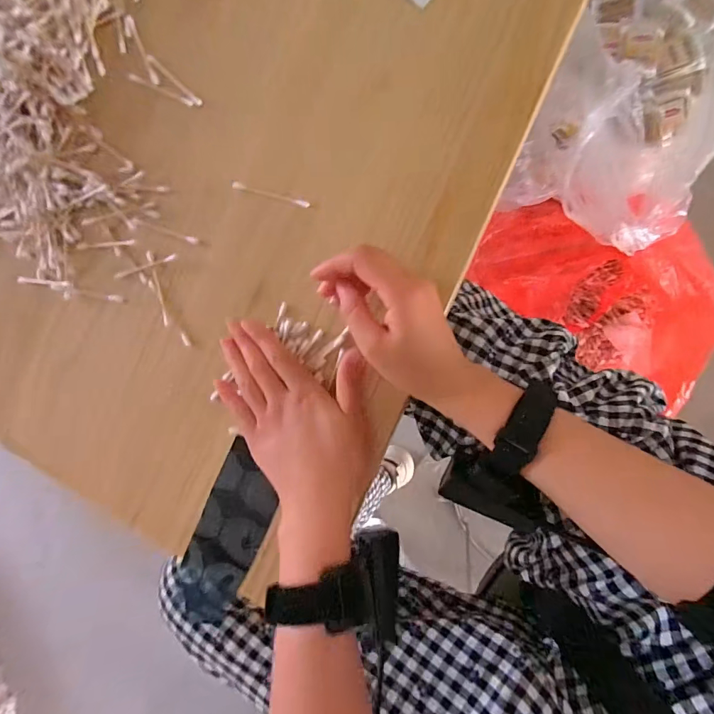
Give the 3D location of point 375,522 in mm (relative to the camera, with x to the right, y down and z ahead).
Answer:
(46, 354, 917)

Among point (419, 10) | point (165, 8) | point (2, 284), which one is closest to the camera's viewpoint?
point (419, 10)

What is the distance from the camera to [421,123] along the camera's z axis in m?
0.317

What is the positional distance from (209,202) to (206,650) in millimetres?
406

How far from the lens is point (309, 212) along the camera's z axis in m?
0.347

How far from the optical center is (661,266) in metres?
0.528

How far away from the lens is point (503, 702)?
1.078 feet

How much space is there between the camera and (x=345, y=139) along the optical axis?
0.332 meters

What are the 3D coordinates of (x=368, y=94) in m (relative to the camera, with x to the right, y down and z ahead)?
(0.010, -0.215, 0.325)

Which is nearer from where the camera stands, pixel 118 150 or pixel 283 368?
pixel 283 368

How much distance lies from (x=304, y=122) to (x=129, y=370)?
27.5 cm

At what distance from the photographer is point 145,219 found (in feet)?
1.265

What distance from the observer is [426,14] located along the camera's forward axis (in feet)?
1.021

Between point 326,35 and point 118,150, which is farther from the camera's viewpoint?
point 118,150

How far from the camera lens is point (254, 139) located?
14.13 inches

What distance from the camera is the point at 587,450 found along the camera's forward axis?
27.7 cm

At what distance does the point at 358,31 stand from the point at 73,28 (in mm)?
265

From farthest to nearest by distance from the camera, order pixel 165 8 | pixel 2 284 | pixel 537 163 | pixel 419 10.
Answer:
pixel 537 163 → pixel 2 284 → pixel 165 8 → pixel 419 10

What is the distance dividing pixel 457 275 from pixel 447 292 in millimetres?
16

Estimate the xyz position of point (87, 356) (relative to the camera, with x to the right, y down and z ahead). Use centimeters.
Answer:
(-25.4, -0.2, 42.0)

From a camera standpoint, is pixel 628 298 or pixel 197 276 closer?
pixel 197 276

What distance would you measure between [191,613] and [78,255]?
352mm

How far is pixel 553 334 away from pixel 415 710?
1.084 feet
